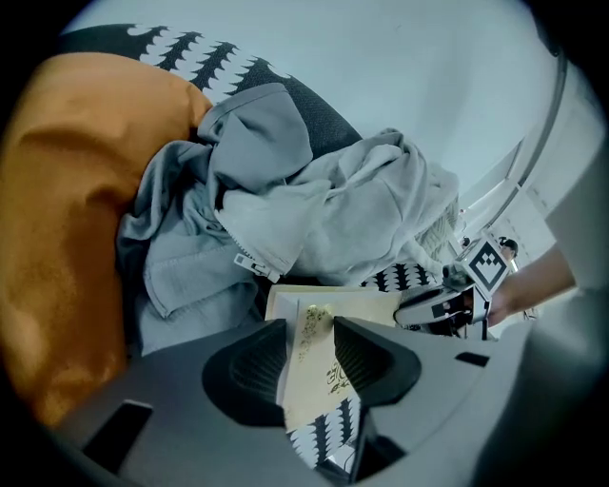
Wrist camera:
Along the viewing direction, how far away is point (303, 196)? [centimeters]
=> Maybe 20.3cm.
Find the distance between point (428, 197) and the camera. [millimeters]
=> It's roughly 274mm from the lens.
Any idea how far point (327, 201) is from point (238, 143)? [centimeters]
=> approx 15.7cm
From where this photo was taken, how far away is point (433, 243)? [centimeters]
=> Maybe 32.0cm.
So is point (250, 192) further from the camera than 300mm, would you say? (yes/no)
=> No.
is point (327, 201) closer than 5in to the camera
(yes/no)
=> No.
